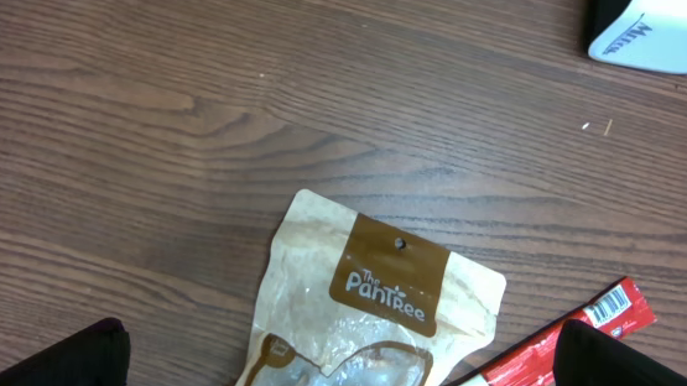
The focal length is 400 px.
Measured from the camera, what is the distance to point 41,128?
0.904ft

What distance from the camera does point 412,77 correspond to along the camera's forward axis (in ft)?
0.95

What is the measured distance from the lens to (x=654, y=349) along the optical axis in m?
0.28

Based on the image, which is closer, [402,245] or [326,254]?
[326,254]

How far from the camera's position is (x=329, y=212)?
277mm

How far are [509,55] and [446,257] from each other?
0.509 feet

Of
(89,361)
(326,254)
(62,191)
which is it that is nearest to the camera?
(89,361)

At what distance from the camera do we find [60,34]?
0.927ft

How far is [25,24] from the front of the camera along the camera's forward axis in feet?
0.93

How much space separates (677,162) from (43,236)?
0.45 m

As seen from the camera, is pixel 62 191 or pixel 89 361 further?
pixel 62 191

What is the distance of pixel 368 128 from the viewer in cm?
28.6

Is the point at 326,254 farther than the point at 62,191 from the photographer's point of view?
No

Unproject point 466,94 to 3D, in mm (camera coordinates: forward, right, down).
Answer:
(292, 88, -71)

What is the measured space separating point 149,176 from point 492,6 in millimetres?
276

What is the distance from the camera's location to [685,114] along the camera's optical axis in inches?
11.71

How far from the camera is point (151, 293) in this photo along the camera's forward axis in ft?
0.88

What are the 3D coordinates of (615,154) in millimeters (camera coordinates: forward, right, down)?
(292, 197, -28)

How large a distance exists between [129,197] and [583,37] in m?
0.35

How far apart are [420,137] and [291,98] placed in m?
0.10

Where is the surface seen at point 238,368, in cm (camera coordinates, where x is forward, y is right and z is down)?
(26.7, -7.1, 11.8)

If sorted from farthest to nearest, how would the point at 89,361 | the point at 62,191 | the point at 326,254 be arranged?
the point at 62,191
the point at 326,254
the point at 89,361

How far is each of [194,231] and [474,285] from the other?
195 millimetres
